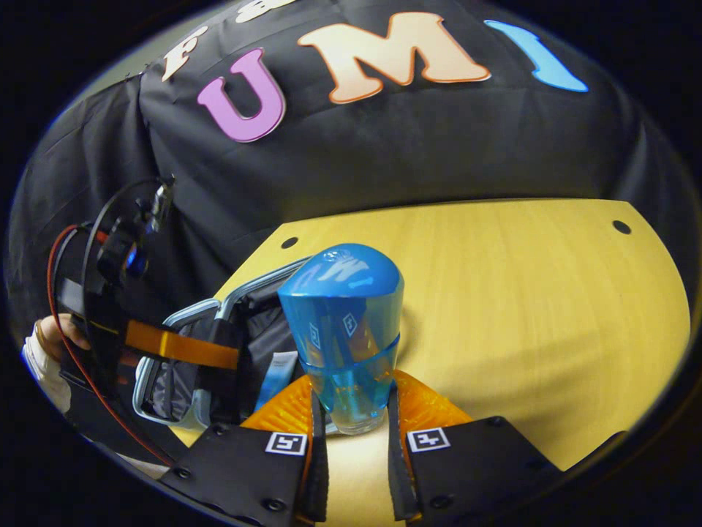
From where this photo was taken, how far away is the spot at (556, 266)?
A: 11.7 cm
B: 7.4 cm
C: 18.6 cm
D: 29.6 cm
D

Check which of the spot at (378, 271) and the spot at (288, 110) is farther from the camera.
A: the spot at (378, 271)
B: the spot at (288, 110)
B

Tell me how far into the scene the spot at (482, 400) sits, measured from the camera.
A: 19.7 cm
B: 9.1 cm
A

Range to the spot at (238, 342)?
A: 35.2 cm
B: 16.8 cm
A

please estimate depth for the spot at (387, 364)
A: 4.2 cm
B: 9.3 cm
B

